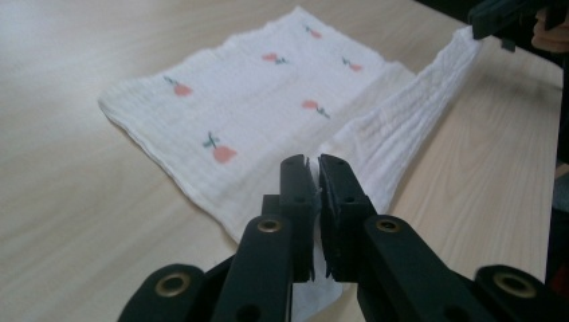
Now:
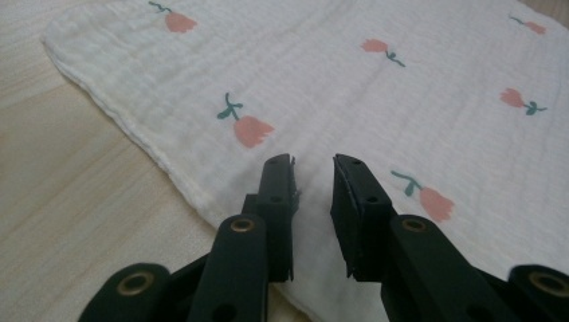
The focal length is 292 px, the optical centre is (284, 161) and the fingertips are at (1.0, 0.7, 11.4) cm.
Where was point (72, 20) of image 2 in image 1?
[117, 89]
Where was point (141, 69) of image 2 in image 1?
[158, 117]
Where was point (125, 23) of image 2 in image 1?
[149, 90]
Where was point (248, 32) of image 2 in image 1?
[226, 96]
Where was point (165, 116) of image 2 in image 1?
[171, 144]
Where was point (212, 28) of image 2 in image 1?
[203, 94]
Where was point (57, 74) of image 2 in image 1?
[106, 120]
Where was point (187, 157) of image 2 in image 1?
[184, 168]
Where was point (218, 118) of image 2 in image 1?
[203, 146]
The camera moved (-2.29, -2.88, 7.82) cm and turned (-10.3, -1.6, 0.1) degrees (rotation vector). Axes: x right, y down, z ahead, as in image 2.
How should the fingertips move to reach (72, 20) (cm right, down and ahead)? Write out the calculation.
In image 1: (117, 89)
Lens distortion: small
Corrected for the turn = (117, 89) rotated by (10.3, 1.6, -0.1) degrees = (117, 32)
Parallax in x = 117 - 72 = 45 px
Pixels from centre = 117 - 284 = -167 px
Depth = (focal length · move right - pixels from centre · move ahead) / parallax = (292 · (-2.29) - (-167) · 7.82) / 45 = (-668.68 - (-1305.94)) / 45 = 637.26 / 45 = 14.2 cm
Right of the camera ≈ -10.5 cm
Down from the camera ≈ -6.9 cm
From the fingertips = (right, down, depth) - fingertips = (-10.5, -6.9, 14.2) - (1.0, 0.7, 11.4) = (-11.5, -7.6, 2.8) cm
Between the fingers? no
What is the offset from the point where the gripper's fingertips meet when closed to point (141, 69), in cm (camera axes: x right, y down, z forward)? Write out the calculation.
In image 1: (158, 117)
Lens distortion: small
Corrected for the turn = (158, 117) rotated by (10.3, 1.6, -0.1) degrees = (162, 62)
Parallax in x = 162 - 141 = 21 px
Pixels from centre = 162 - 284 = -122 px
Depth = (focal length · move right - pixels from centre · move ahead) / parallax = (292 · (-2.29) - (-122) · 7.82) / 21 = (-668.68 - (-954.04)) / 21 = 285.36 / 21 = 13.6 cm
Right of the camera = (x - centre x) · depth / focal length = (141 - 284) · 13.6 / 292 = -6.7 cm
Down from the camera = (y - centre y) · depth / focal length = (69 - 161) · 13.6 / 292 = -4.3 cm
From the fingertips = (right, down, depth) - fingertips = (-6.7, -4.3, 13.6) - (1.0, 0.7, 11.4) = (-7.7, -5.0, 2.2) cm
Between the fingers? no
